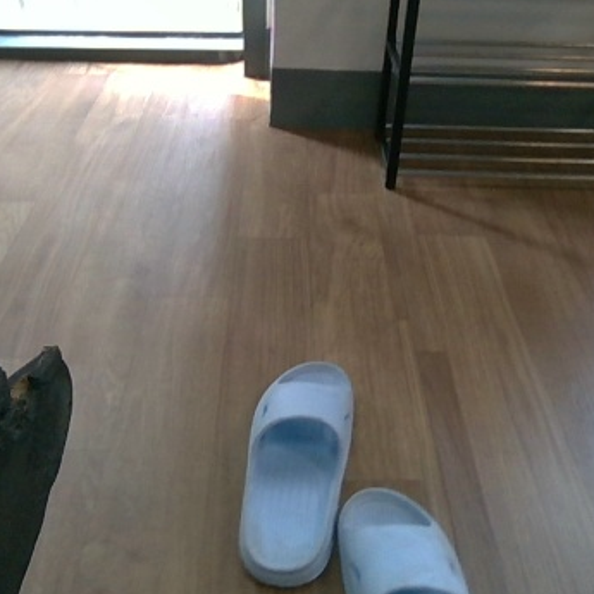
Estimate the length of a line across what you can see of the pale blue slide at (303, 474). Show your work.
Real size ≈ 8.8 cm
Edge pixels: (247, 466), (341, 480)
Size in pixels = sqrt((341 - 247)^2 + (480 - 466)^2) = 95 px
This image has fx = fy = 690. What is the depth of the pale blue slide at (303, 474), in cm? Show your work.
Distance = focal length * real size / size in pixels = 690 * 8.8 / 95 = 63.9 cm
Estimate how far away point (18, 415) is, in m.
0.084
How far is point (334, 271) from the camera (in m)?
0.928
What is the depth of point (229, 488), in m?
0.660
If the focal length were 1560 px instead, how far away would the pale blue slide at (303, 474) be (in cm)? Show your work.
Distance = focal length * real size / size in pixels = 1560 * 8.8 / 95 = 144.5 cm
